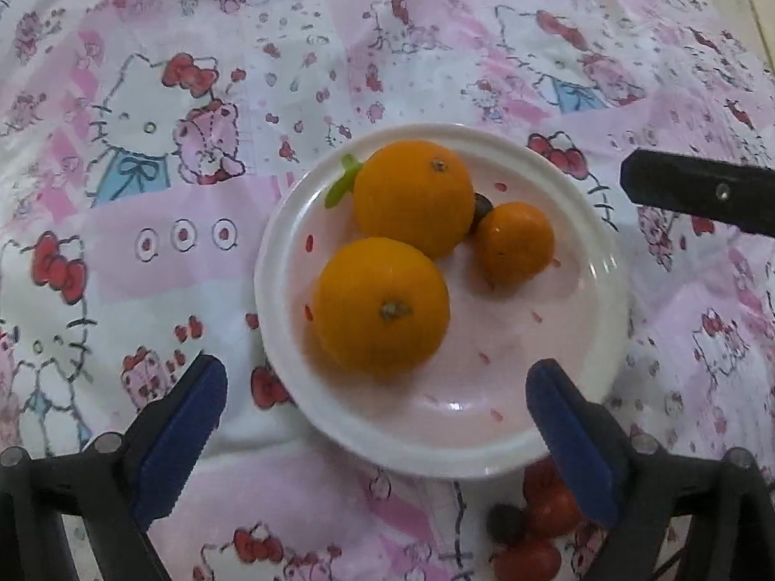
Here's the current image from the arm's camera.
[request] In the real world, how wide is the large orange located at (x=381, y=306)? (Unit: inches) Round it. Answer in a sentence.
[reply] From the image, the width of the large orange located at (x=381, y=306) is estimated at 2 inches.
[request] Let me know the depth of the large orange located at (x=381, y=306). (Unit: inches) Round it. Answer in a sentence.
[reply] The large orange located at (x=381, y=306) has a depth from the camera of 6 inches.
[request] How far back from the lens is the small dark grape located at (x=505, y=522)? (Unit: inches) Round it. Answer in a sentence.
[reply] The distance from the camera to the small dark grape located at (x=505, y=522) comes out to 6 inches.
